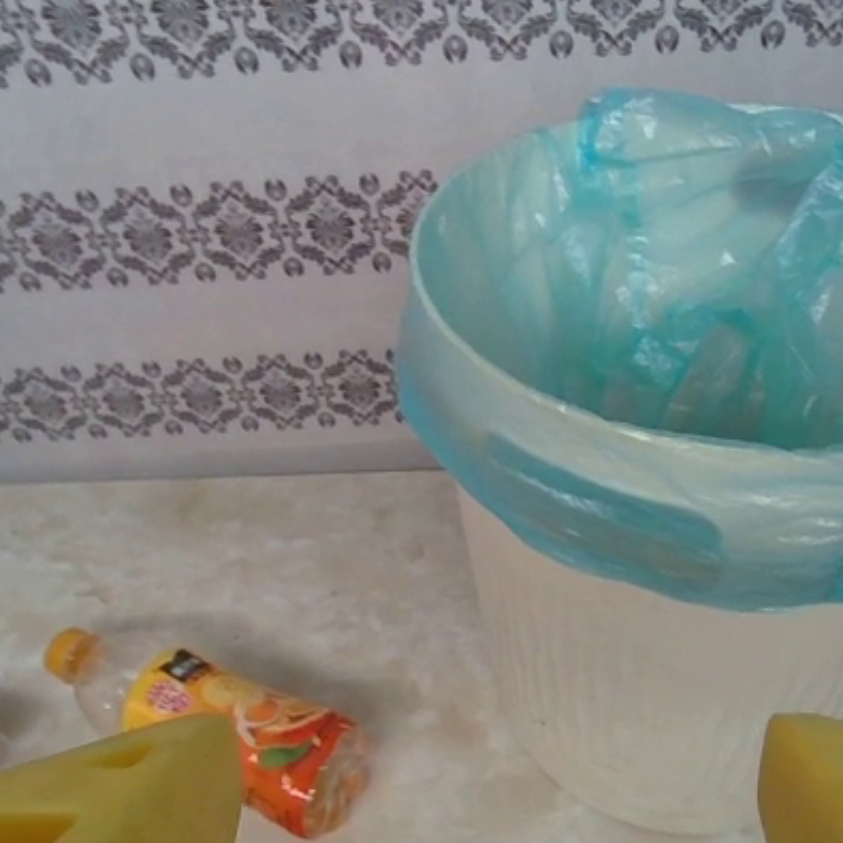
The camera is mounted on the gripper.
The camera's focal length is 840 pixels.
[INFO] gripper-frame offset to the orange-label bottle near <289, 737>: 10.7 cm left, then 25.6 cm down, then 25.5 cm forward
